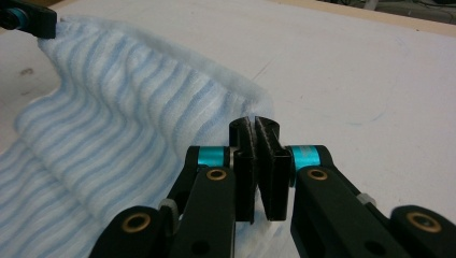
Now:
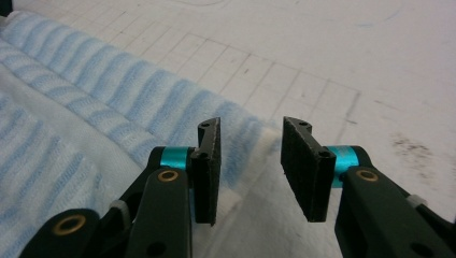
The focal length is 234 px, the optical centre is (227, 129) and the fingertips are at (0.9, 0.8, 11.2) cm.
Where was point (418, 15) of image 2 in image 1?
[398, 119]
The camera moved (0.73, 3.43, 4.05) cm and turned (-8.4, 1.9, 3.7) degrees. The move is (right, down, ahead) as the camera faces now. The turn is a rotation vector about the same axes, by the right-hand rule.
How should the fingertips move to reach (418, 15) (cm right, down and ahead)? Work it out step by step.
Match in image 1: (398, 119)
Lens distortion: small
Without the rotation = (398, 119) rotated by (8.4, -1.9, -3.7) degrees = (388, 74)
Disparity in y = 74 - 15 = 59 px
Pixels from centre = 74 - 129 = -55 px
Depth = (focal length * move down - pixels from centre * move ahead) / disparity = (234 * 3.43 - (-55) * 4.05) / 59 = (802.62 - (-222.75)) / 59 = 1025.37 / 59 = 17.4 cm
Right of the camera: about 14.4 cm
Down from the camera: about -8.6 cm
From the fingertips = (right, down, depth) - fingertips = (14.4, -8.6, 17.4) - (0.9, 0.8, 11.2) = (13.5, -9.4, 6.2) cm
If I closed now, would that point be between the fingertips? no
